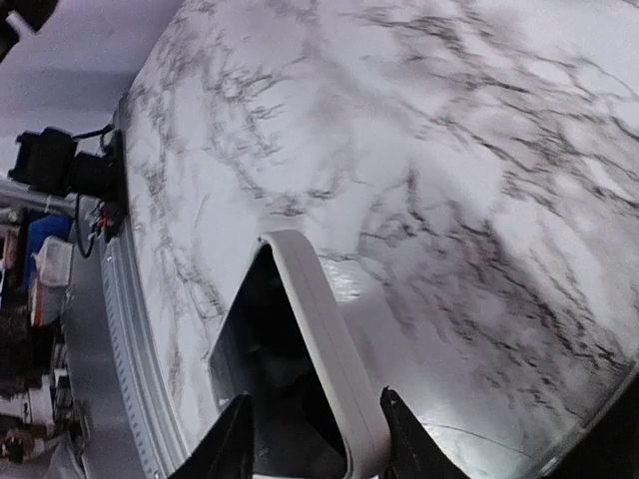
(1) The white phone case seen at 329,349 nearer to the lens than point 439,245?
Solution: yes
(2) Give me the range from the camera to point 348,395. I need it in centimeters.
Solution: The camera is 6.9 centimeters from point 348,395.
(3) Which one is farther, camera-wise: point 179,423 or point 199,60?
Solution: Point 199,60.
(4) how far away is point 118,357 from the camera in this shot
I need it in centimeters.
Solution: The camera is 34.8 centimeters from point 118,357.
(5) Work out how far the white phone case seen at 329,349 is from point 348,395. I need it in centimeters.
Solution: Best guess: 1.1 centimeters.
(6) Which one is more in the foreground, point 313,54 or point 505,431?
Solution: Point 505,431.
